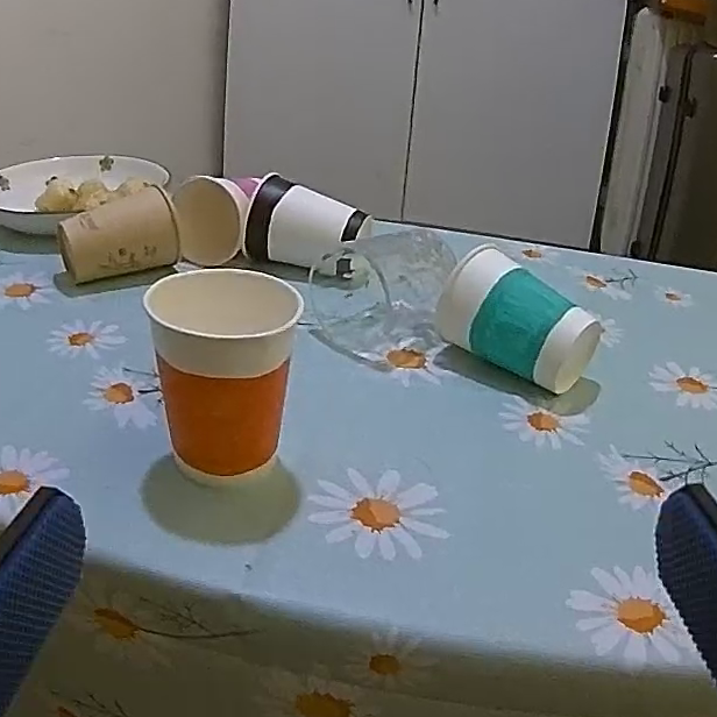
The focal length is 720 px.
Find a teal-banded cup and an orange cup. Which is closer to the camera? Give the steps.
Teal-banded cup: pixel (499, 311), depth ≈ 44.0 cm
Orange cup: pixel (228, 442), depth ≈ 32.7 cm
Depths: 32.7 < 44.0
Answer: orange cup
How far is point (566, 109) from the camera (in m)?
1.693
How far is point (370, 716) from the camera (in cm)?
28.7
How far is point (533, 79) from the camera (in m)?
1.679
